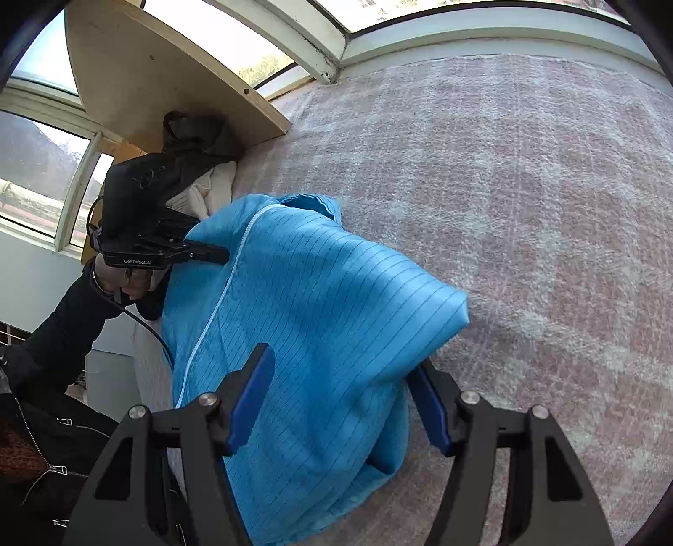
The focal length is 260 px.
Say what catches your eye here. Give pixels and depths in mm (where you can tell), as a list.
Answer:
- brown garment (194, 134): 251 mm
- blanket (525, 189): 94 mm
- wooden board (160, 71)
- zipper (219, 303): 171 mm

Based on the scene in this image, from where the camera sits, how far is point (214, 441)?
53 millimetres

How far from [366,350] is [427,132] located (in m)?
0.133

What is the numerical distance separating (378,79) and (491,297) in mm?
203

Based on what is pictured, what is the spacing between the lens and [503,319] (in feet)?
0.299

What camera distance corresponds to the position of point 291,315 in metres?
0.126

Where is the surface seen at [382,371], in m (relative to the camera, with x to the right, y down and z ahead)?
(0.015, 0.030, 0.083)

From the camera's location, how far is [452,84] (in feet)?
0.422

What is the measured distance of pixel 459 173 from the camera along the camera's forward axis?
117 mm

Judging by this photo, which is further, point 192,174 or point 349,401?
point 192,174

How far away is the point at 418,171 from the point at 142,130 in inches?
18.42

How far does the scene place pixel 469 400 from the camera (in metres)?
0.064

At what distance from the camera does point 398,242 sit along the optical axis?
13.1 cm

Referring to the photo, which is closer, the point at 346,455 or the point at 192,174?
the point at 346,455

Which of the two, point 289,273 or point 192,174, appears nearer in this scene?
point 289,273

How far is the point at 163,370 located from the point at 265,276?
13.40 inches

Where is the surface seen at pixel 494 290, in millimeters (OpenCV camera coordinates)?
(67, 4, 96)

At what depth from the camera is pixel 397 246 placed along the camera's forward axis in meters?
0.131
